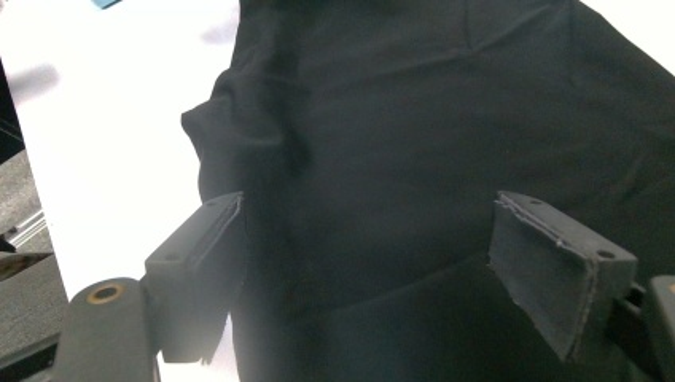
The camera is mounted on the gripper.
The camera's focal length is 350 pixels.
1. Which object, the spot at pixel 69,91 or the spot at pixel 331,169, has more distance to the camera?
the spot at pixel 69,91
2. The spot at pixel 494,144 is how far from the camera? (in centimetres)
roughly 15.5 centimetres
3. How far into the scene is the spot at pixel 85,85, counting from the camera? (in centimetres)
roughly 25.9 centimetres
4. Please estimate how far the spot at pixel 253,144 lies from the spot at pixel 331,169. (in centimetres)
roughly 3.9 centimetres
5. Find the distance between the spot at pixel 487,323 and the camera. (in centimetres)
roughly 11.4 centimetres
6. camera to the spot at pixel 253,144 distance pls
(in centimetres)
roughly 16.3 centimetres
